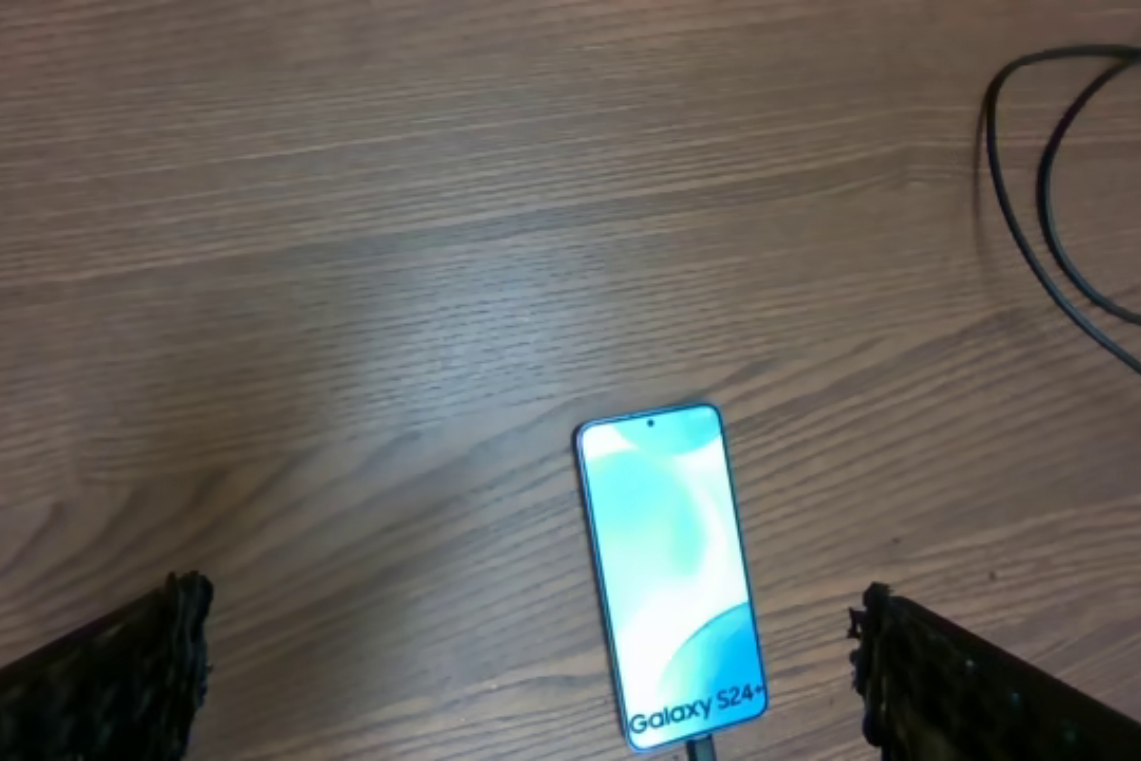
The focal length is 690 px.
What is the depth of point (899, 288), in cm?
37.1
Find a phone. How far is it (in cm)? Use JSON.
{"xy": [670, 563], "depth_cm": 32.4}
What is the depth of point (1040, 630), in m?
0.381
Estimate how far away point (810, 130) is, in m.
0.364
